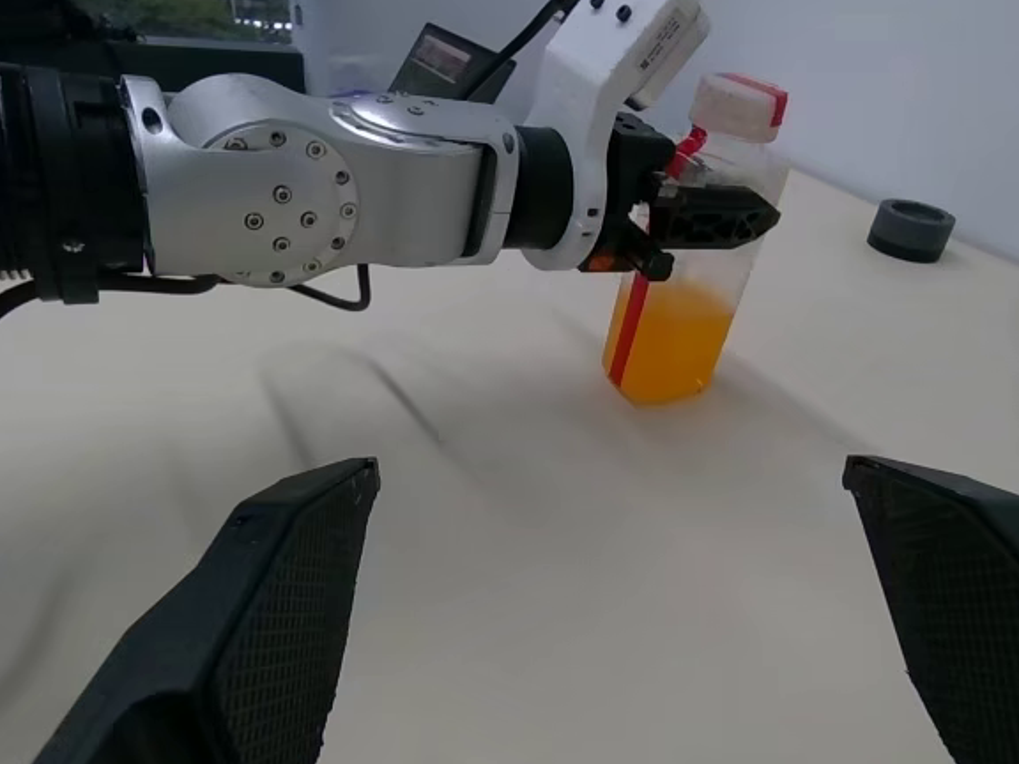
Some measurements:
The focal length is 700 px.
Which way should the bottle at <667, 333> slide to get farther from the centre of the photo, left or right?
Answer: right
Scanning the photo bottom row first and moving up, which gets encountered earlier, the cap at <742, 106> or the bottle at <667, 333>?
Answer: the bottle
